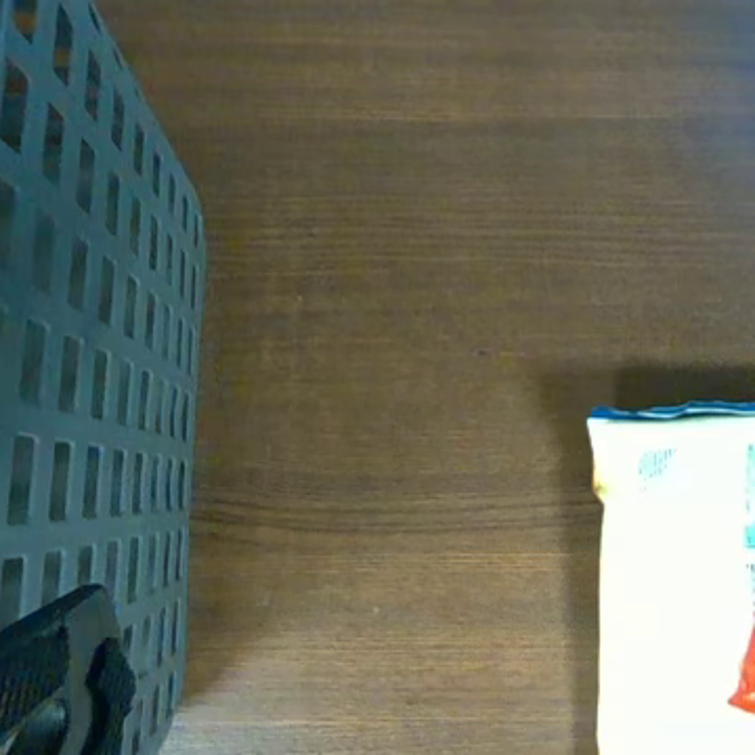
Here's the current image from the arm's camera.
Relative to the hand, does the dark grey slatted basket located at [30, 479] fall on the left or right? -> Left
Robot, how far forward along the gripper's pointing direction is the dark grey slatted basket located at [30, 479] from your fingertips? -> 99 millimeters
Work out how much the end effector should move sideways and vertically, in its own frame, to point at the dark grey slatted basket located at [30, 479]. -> 129 millimeters left / 45 millimeters down
